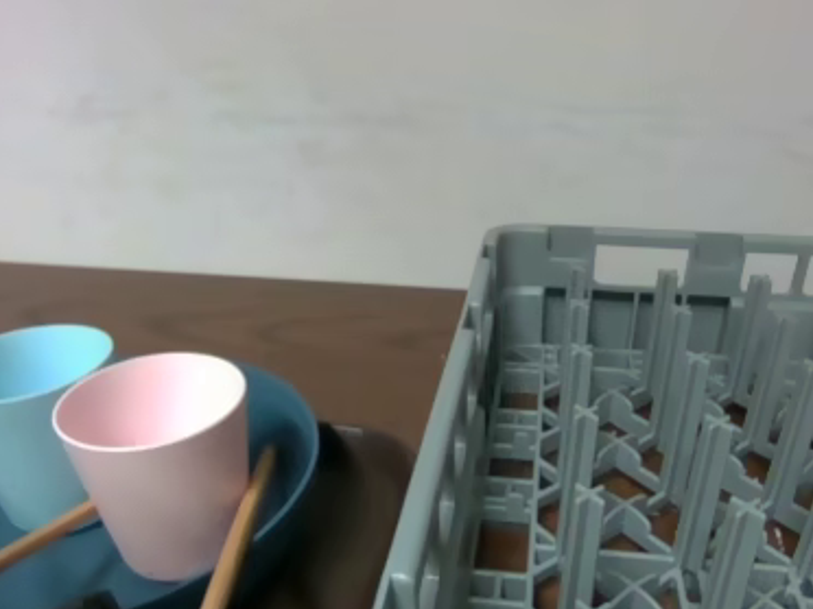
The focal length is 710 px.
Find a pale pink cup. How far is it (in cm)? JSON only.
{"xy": [154, 415], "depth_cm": 32.9}
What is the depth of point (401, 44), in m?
0.536
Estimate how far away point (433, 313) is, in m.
0.587
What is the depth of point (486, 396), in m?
0.381
